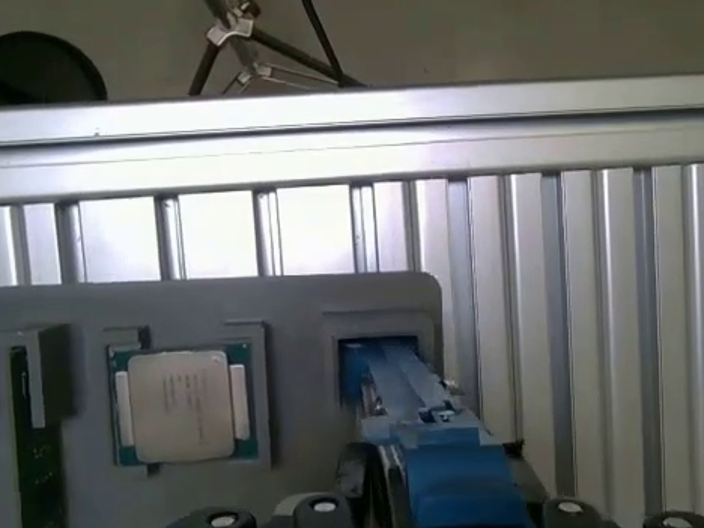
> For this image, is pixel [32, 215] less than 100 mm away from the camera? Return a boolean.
False
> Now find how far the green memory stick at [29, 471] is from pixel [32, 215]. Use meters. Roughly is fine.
Roughly 0.10 m
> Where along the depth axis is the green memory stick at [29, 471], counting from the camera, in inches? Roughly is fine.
Roughly 9 in
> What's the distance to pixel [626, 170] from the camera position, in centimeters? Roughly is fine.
Roughly 25 cm
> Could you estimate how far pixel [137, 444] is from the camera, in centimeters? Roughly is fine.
Roughly 23 cm
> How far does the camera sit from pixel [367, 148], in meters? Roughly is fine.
Roughly 0.25 m
